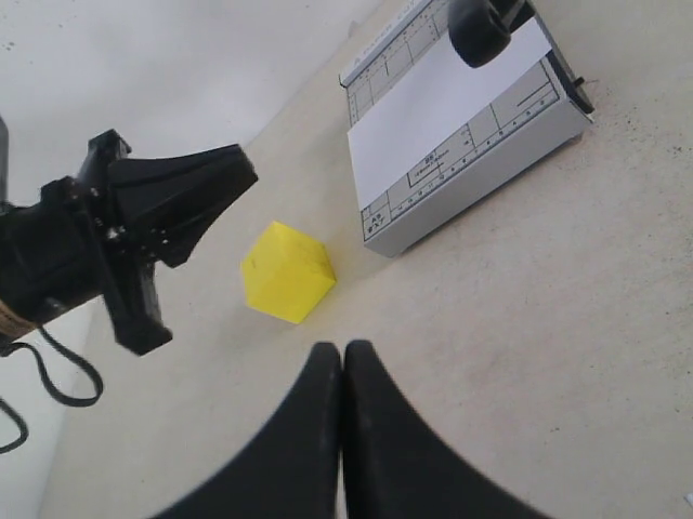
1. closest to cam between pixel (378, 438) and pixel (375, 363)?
pixel (378, 438)
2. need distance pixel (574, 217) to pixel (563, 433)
0.125 m
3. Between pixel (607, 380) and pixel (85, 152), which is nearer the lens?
pixel (607, 380)
